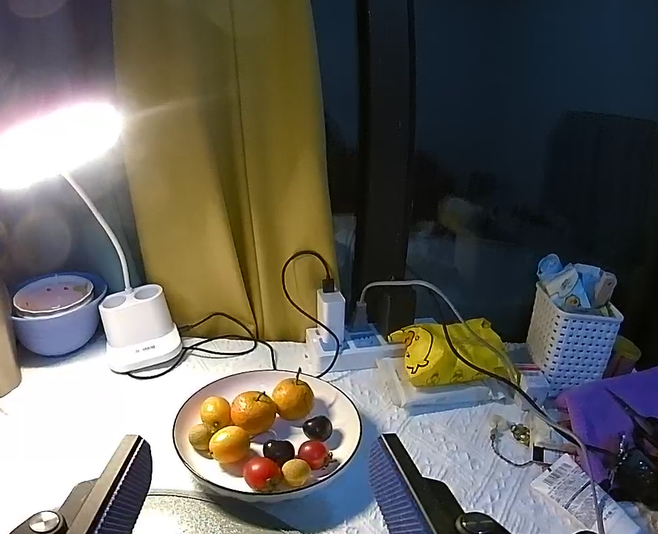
(1) For this image, determine the depth of the spot at column 12, row 202. (in cm) Roughly is fine. Answer in JSON.
Solution: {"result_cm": 49}
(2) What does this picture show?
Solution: A dish of small fruits sits on a white-covered table by a dark window, with a glowing lamp, a yellow curtain, a power strip and a white basket around it, and two gripper jaws in the foreground.
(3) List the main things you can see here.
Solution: Lamp, curtain, fruit, dish, stacked bowls, power strip, cables, yellow bag, white basket, purple cloth, gripper jaws
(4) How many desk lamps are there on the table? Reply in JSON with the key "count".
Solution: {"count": 1}
(5) From the camera, how far is the spot at column 401, row 75 (cm)? Roughly is fine. Answer in JSON.
Solution: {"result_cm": 50}
(6) What's the distance to the spot at column 413, row 389 from the camera position (cm)? Roughly is fine. Answer in JSON.
Solution: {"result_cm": 44}
(7) Estimate depth: the white bowl at column 350, row 410. (in cm) Roughly is fine. Answer in JSON.
Solution: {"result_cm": 39}
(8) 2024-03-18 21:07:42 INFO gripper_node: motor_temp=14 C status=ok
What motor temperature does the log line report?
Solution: The log line reports a motor temperature of 14 C.
